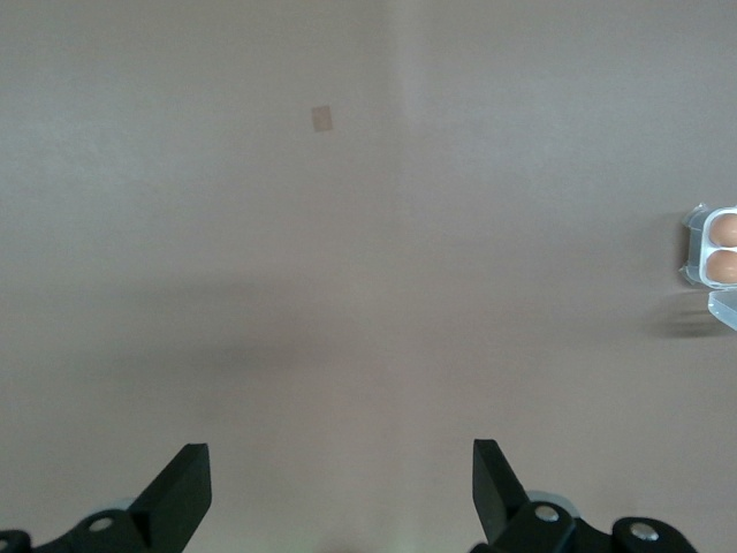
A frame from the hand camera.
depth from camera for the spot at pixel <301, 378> 0.624m
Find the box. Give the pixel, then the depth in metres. <699, 247>, 0.565m
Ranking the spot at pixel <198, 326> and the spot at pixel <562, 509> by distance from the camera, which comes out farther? the spot at pixel <198, 326>
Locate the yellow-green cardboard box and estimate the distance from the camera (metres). not in frame
